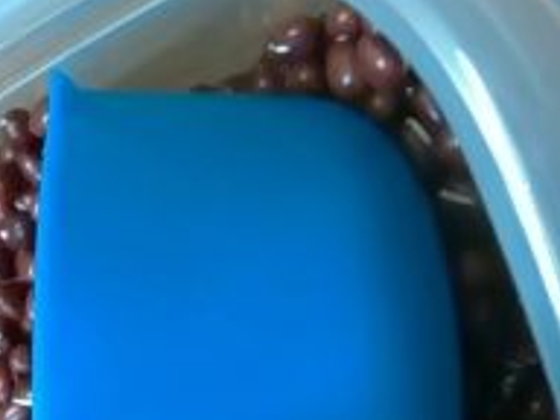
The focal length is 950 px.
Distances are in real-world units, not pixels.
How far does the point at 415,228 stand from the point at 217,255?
2.4 cm

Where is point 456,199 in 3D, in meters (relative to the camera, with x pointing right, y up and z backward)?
(0.021, 0.001, -0.124)

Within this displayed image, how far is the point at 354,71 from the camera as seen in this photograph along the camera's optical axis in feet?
0.42

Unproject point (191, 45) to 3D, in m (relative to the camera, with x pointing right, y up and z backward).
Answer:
(-0.013, 0.022, -0.132)

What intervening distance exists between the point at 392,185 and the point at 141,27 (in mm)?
36

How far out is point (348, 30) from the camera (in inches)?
5.03

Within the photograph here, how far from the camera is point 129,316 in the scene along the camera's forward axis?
4.01 inches

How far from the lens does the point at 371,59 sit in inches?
4.91

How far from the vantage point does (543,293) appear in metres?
0.08

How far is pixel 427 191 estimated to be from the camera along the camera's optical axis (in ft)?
0.41

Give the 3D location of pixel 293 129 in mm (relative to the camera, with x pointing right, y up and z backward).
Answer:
(1, 10, -119)

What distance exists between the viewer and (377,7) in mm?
85

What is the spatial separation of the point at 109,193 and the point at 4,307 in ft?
0.19

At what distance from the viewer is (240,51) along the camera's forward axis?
0.452 ft

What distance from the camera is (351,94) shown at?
5.08 inches
